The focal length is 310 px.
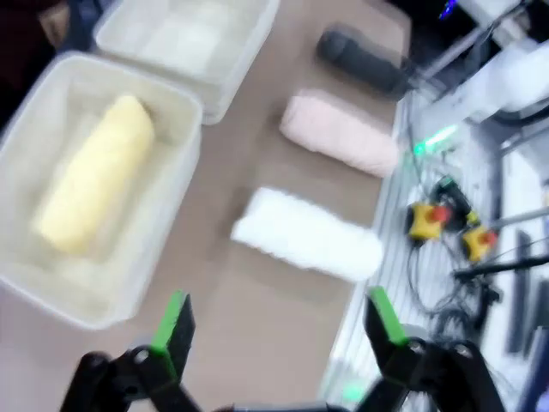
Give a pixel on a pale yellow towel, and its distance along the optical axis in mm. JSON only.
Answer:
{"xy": [95, 176], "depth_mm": 354}

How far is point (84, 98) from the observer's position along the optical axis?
0.378 meters

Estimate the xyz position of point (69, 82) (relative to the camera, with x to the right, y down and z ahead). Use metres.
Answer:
(-0.277, -0.174, 0.332)

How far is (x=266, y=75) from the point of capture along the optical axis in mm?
532

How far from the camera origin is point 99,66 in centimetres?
31.5

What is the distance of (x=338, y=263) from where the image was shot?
42.1cm

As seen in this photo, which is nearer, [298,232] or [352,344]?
[298,232]

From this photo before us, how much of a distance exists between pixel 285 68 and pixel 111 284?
0.477 m

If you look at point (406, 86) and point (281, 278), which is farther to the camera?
point (406, 86)

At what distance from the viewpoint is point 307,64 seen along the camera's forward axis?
1.857 feet

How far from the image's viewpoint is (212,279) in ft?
1.417

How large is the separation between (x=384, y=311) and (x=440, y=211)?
0.635m

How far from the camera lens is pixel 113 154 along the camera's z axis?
14.48 inches

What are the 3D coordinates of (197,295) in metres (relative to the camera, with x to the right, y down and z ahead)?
(-0.108, 0.120, 0.420)

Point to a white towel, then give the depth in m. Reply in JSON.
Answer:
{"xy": [304, 236], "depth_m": 0.413}

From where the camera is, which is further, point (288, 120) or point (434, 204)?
point (434, 204)

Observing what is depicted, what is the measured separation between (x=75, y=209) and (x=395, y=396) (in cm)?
38.8

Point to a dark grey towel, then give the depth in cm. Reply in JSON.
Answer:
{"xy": [360, 60], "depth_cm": 52.8}

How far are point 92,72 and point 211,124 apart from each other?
0.207 metres

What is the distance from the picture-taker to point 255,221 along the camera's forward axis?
0.403 meters

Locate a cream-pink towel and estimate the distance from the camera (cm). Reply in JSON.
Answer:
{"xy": [339, 132], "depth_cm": 47.4}
